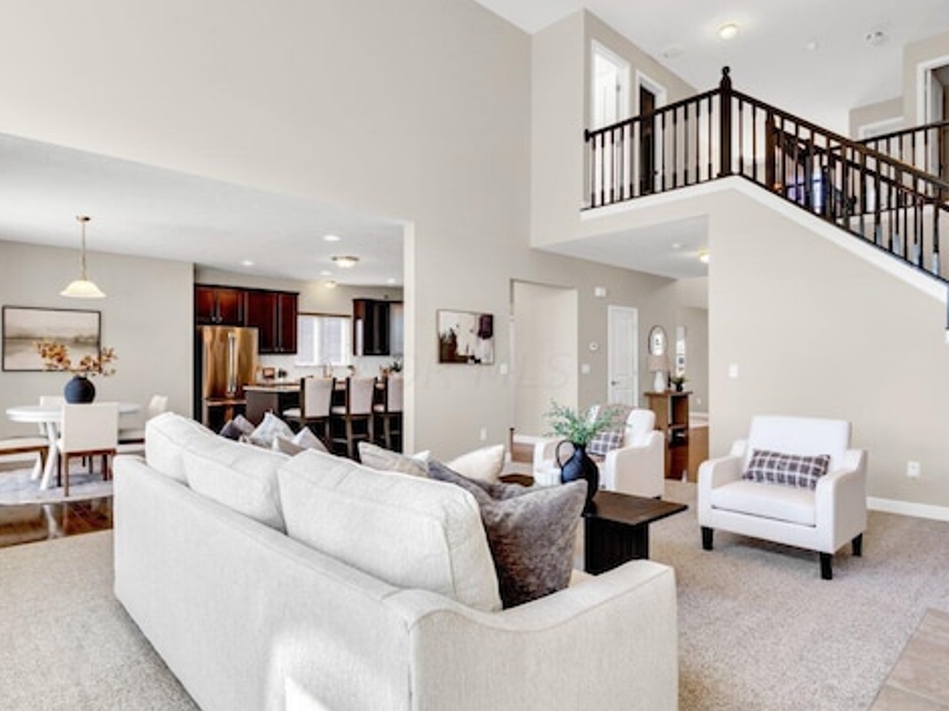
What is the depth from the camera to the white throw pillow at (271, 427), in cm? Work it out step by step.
Opposite edges: (262, 418), (293, 440)
True span across the line of sight ≈ 18.5 cm
Span in pixels = √((293 - 262)² + (440 - 418)²) = 38 px
Focal length ≈ 590 px
Distance = focal length · true span / span in pixels = 590 · 18.5 / 38 = 287.2 cm
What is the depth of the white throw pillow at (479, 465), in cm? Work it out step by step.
Opposite edges: (445, 464), (506, 451)
True span across the line of sight ≈ 24.7 cm
Span in pixels = √((506 - 445)² + (464 - 451)²) = 62 px
Distance = focal length · true span / span in pixels = 590 · 24.7 / 62 = 235.0 cm
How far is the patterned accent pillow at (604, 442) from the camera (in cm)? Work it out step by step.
Opposite edges: (588, 451), (625, 433)
True span across the line of sight ≈ 34.0 cm
Span in pixels = √((625 - 588)² + (451 - 433)²) = 41 px
Distance = focal length · true span / span in pixels = 590 · 34.0 / 41 = 489.3 cm
